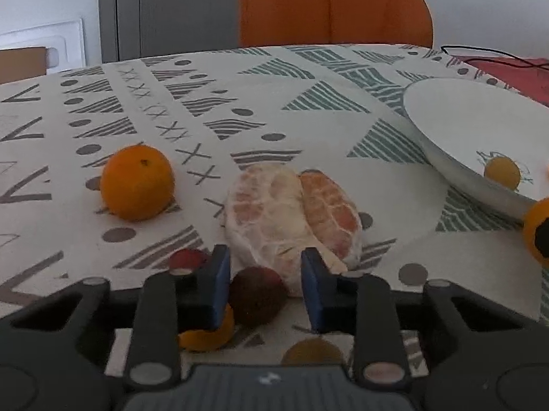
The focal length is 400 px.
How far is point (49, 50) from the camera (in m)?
1.35
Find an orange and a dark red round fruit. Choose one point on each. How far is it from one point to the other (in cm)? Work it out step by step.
Orange: at (136, 183), depth: about 19.4 cm
Dark red round fruit: at (187, 258), depth: about 16.5 cm
Gap across the image: about 4.4 cm
Depth gap = 19.4 - 16.5 = 2.9 cm
Distance = sqrt(gap across the image^2 + depth gap^2) = sqrt(4.4^2 + 2.9^2) = 5.3 cm
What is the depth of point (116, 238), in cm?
19.2
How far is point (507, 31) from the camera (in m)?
0.87
